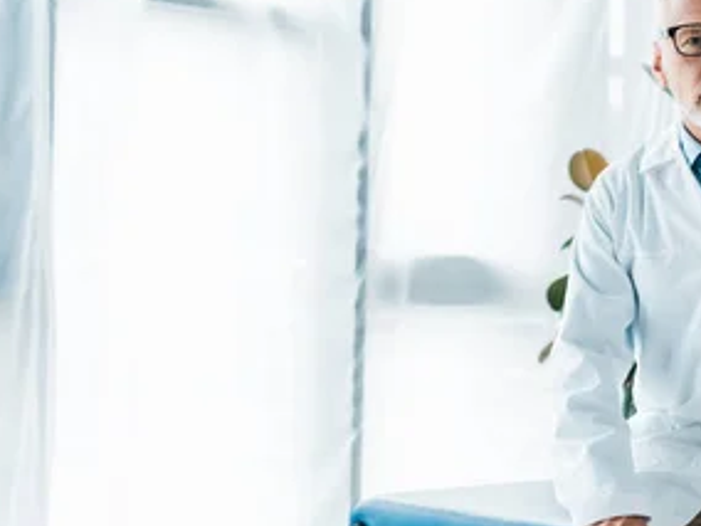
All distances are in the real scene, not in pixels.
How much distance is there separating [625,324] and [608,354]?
0.15 ft

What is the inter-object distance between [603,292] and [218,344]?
59.2 inches

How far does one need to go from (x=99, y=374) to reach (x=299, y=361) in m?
0.52

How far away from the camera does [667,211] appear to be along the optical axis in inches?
91.2

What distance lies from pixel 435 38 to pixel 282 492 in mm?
1122

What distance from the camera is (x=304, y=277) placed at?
389cm

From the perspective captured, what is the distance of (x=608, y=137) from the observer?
4.60 meters

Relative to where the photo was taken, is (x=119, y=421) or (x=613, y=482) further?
(x=119, y=421)

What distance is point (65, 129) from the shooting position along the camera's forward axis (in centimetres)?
349

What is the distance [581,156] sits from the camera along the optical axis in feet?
12.8

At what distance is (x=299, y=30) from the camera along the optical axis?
12.7 feet

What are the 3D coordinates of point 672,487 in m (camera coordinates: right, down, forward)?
(0.40, 0.28, 2.20)

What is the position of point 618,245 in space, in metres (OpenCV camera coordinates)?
(0.35, -0.02, 2.36)

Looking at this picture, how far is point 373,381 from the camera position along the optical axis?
4081mm

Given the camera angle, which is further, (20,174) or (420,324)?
(420,324)

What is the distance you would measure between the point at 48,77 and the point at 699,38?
1.53m

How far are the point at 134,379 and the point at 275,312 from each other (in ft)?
1.25

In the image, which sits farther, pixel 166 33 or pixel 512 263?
pixel 512 263

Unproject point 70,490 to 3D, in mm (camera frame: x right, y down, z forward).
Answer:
(-533, 433, 3494)

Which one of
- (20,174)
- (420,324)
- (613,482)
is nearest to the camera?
(613,482)

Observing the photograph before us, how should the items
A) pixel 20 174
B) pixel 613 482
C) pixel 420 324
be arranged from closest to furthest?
1. pixel 613 482
2. pixel 20 174
3. pixel 420 324

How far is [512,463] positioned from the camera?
4375mm

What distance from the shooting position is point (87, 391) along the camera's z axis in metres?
3.51
